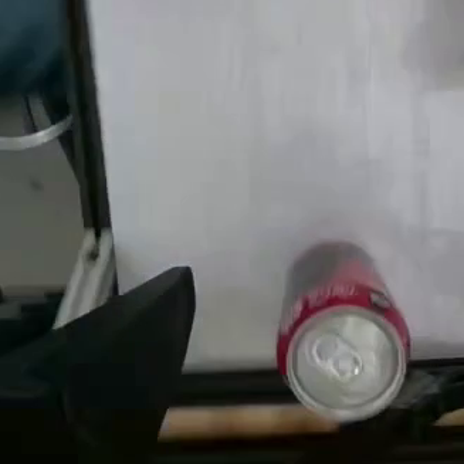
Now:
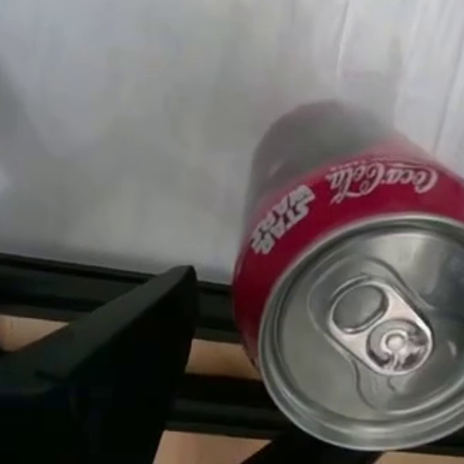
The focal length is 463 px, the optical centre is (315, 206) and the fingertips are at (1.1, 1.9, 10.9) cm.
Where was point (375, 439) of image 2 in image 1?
[351, 415]
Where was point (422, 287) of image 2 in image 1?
[351, 337]
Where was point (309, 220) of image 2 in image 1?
[301, 319]
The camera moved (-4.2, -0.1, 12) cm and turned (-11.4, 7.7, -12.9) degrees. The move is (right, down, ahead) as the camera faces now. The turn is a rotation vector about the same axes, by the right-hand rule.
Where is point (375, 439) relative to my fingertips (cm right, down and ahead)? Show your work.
In image 1: (351, 415)
Lens distortion: small
Corrected for the turn = (351, 415) rotated by (11.4, -7.7, 12.9) degrees = (254, 309)
Disparity in y = 309 - 439 = -130 px
Pixels from centre = 309 - 206 = 103 px
Depth = (focal length · move down - pixels from centre · move ahead) / disparity = (463 · (-0.1) - 103 · 12) / (-130) = (-46.3 - 1236) / (-130) = -1282.3 / (-130) = 9.9 cm
Right of the camera = (x - centre x) · depth / focal length = (375 - 315) · 9.9 / 463 = 1.3 cm
Down from the camera = (y - centre y) · depth / focal length = (439 - 206) · 9.9 / 463 = 5.0 cm
From the fingertips = (right, down, depth) - fingertips = (1.3, 5.0, 9.9) - (1.1, 1.9, 10.9) = (0.2, 3.1, -1.0) cm
Would the fingertips close on that exact spot? no
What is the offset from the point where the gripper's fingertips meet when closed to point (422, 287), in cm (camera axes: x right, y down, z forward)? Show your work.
In image 1: (351, 337)
Lens distortion: small
Corrected for the turn = (351, 337) rotated by (11.4, -7.7, 12.9) degrees = (270, 240)
Disparity in x = 270 - 422 = -152 px
Pixels from centre = 270 - 315 = -45 px
Depth = (focal length · move right - pixels from centre · move ahead) / disparity = (463 · (-4.2) - (-45) · 12) / (-152) = (-1944.6 - (-540)) / (-152) = -1404.6 / (-152) = 9.2 cm
Right of the camera = (x - centre x) · depth / focal length = (422 - 315) · 9.2 / 463 = 2.1 cm
Down from the camera = (y - centre y) · depth / focal length = (287 - 206) · 9.2 / 463 = 1.6 cm
From the fingertips = (right, down, depth) - fingertips = (2.1, 1.6, 9.2) - (1.1, 1.9, 10.9) = (1.0, -0.3, -1.7) cm
Would the fingertips close on that exact spot? yes
